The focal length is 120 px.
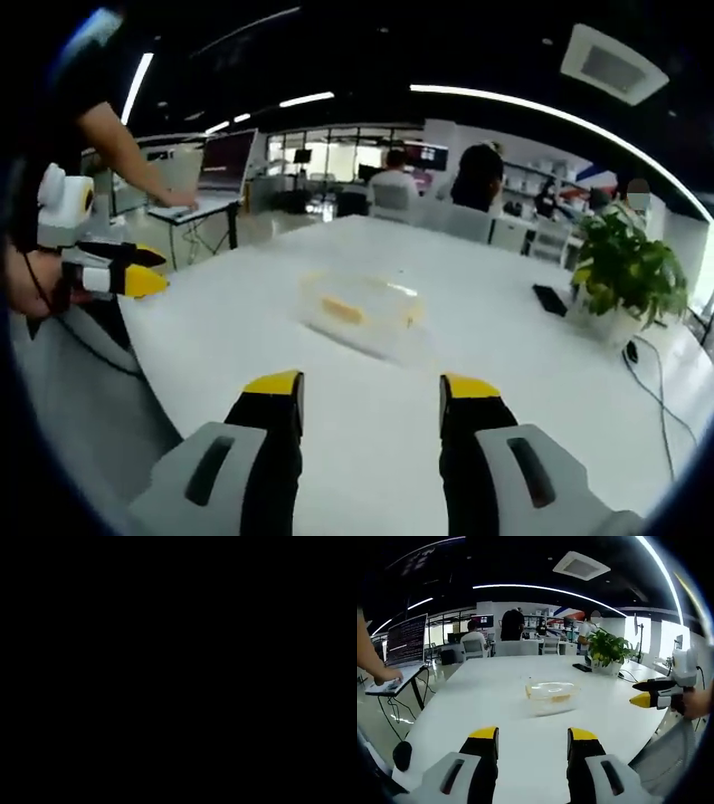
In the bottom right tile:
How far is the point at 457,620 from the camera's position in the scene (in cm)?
443.3

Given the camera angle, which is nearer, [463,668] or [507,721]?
[507,721]

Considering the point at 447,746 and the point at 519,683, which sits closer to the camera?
the point at 447,746

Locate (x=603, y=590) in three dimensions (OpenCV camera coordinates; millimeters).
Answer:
(2681, -3190, 3073)

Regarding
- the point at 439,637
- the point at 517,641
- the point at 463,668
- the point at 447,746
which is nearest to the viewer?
the point at 447,746

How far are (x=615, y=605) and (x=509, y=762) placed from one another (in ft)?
21.070

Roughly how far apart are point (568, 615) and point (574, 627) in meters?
2.136

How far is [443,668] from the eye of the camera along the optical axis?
10.616 ft

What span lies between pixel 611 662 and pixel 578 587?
429.8 centimetres

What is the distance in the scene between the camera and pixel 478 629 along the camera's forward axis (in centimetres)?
294.7

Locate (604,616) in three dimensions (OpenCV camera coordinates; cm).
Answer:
(427.1, -348.8, 559.7)

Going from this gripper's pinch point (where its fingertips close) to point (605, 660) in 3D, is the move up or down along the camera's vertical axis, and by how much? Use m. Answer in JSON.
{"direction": "up", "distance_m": 0.142}

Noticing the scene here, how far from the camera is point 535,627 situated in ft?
18.505

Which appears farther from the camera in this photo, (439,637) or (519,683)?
(439,637)

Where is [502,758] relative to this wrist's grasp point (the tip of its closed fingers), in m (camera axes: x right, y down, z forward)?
(-0.067, 0.134, 0.080)

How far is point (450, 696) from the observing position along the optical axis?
16.42 inches

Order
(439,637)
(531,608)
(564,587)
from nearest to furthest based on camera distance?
(564,587) < (439,637) < (531,608)

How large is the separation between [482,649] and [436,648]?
3.477 m

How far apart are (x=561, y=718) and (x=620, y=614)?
712.3cm

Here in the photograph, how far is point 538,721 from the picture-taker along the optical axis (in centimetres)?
33.0

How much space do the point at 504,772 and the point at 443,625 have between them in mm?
6303

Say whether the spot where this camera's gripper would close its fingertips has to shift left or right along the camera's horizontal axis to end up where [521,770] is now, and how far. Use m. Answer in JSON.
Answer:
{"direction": "left", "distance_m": 0.023}

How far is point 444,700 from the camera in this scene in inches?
14.94

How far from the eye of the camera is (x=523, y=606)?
522.8 cm

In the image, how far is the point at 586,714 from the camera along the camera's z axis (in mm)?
360

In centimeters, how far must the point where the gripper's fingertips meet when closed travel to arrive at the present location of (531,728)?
20.4

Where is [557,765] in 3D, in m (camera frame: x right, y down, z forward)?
(0.051, 0.192, 0.192)
